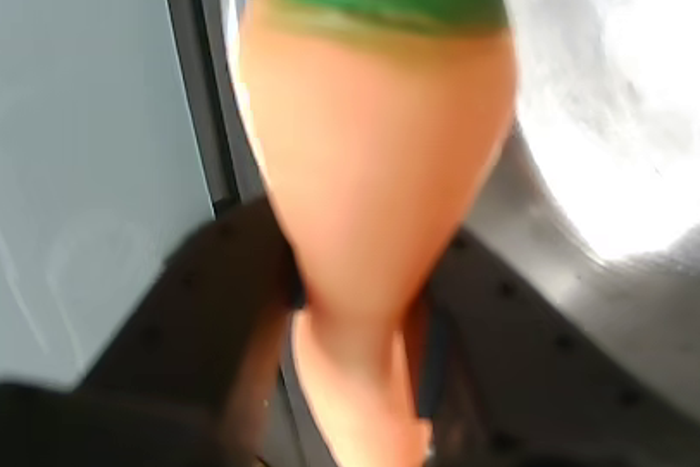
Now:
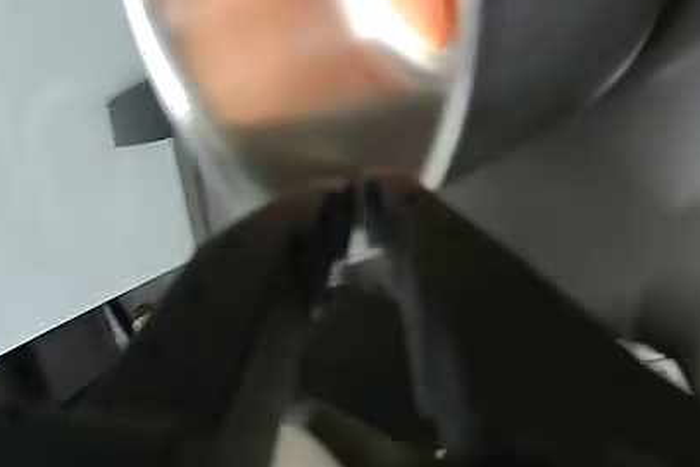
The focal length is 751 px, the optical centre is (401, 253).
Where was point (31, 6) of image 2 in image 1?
[69, 158]
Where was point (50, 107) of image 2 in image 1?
[102, 272]
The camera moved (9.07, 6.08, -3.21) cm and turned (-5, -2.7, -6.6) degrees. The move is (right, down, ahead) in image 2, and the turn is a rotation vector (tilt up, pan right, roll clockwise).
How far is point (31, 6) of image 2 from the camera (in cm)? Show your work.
In image 1: (69, 158)
Lens distortion: too large to triangulate
Depth by eye ≈ 45.8 cm
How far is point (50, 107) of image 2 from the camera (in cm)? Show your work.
In image 1: (102, 272)
Lens distortion: too large to triangulate
Depth by eye ≈ 50.4 cm
